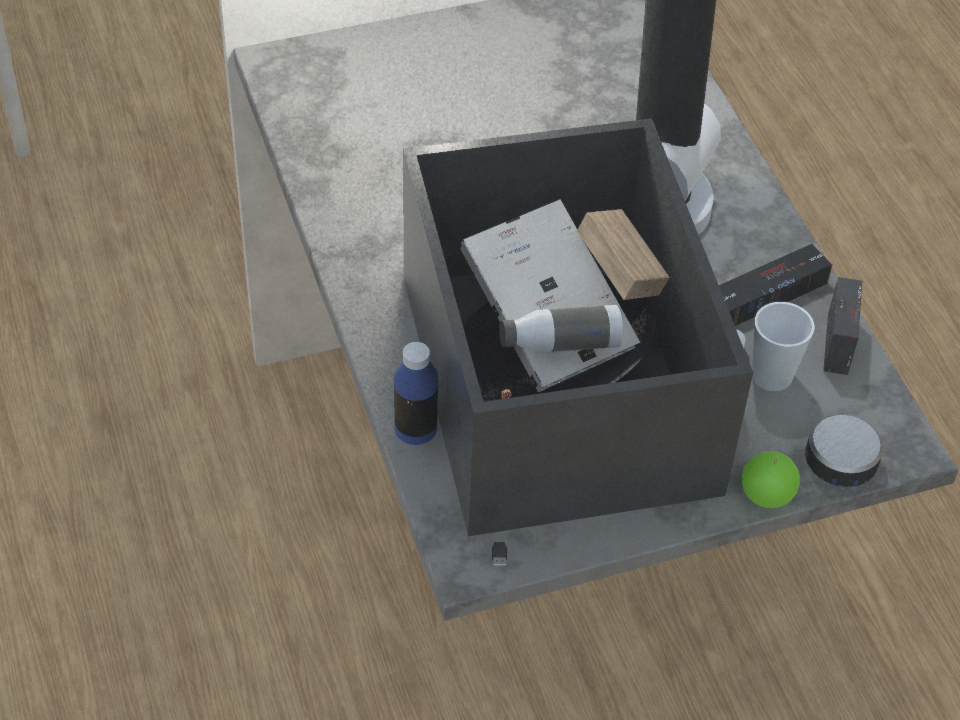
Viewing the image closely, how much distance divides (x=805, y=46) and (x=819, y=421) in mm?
1727

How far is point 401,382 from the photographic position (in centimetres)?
204.1

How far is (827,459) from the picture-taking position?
6.801ft

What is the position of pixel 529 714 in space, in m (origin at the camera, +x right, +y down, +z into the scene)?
(0.073, 0.519, 2.668)

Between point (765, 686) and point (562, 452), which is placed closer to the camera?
point (562, 452)

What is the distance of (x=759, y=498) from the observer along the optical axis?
6.688 feet

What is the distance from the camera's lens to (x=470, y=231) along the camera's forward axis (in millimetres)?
2225

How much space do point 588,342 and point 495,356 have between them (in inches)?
6.98

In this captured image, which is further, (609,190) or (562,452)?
(609,190)

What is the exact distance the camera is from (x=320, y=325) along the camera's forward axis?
3055 millimetres

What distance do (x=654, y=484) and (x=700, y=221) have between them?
0.44 meters

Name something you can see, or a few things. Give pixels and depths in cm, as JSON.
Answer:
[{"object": "bottle", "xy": [565, 329], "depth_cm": 201.9}, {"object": "can", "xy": [844, 450], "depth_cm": 208.2}]

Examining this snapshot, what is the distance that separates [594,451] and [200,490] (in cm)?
111.4

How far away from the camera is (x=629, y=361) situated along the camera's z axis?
2.09 m

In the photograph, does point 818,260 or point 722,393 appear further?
point 818,260

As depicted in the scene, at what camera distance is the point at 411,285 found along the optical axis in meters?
2.21

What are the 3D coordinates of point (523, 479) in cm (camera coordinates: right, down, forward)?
(4.7, 12.9, 197.1)

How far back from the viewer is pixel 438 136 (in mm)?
2452
